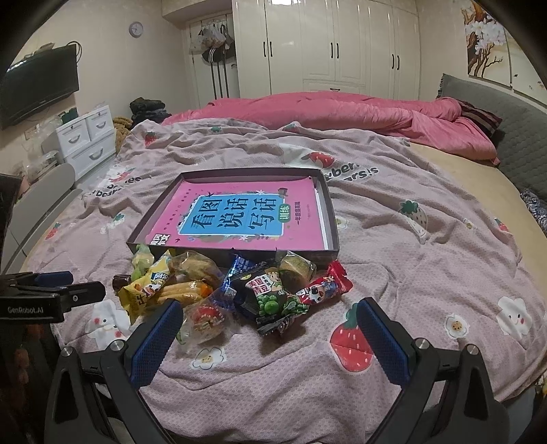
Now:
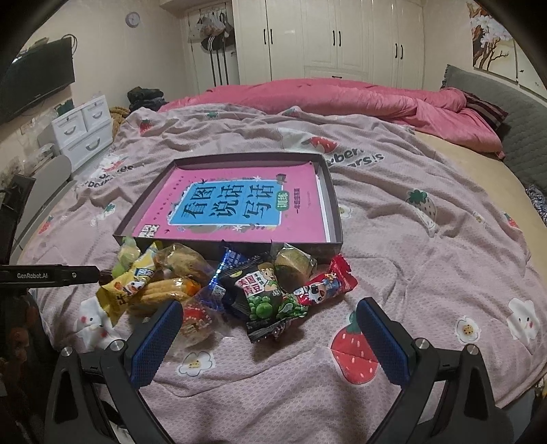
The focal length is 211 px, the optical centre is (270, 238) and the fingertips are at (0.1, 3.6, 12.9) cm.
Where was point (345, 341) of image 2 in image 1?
[342, 335]
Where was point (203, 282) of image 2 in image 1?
[214, 285]
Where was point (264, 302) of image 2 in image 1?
[271, 300]
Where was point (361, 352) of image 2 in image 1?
[356, 345]
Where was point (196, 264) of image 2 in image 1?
[209, 268]
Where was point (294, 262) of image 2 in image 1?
[296, 267]
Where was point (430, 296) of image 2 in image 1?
[420, 297]
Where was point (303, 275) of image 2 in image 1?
[304, 279]
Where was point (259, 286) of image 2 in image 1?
[266, 287]
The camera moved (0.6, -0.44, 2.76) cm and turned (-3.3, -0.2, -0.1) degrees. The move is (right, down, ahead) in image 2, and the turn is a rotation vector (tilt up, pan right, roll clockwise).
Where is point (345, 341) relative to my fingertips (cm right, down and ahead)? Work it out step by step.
Match in image 1: (342, 335)
Lens distortion: large, but it has little effect on this depth
With the camera's turn undone = (342, 335) rotated by (3.3, 0.2, 0.1) degrees = (341, 321)
Shift in y = 321 - 341 = -20 px
Pixels from centre = 321 - 238 = 83 px
Depth = (focal length · move down - pixels from centre · move ahead) / shift = (211 · (-0.44) - 83 · 2.76) / (-20) = (-92.84 - 229.08) / (-20) = -321.92 / (-20) = 16.1 cm
Right of the camera ≈ 6.5 cm
Down from the camera ≈ 9.0 cm
Offset = (right, down, depth) - fingertips = (6.5, 9.0, 16.1) - (0.1, 3.6, 12.9) = (6.4, 5.4, 3.2) cm
Between the fingers? no
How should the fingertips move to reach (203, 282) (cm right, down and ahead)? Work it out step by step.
Match in image 1: (214, 285)
Lens distortion: too large to triangulate
Estimated depth ≈ 19.1 cm
Right of the camera ≈ -6.4 cm
Down from the camera ≈ 4.2 cm
Offset = (right, down, depth) - fingertips = (-6.4, 4.2, 19.1) - (0.1, 3.6, 12.9) = (-6.5, 0.6, 6.2) cm
Between the fingers? no
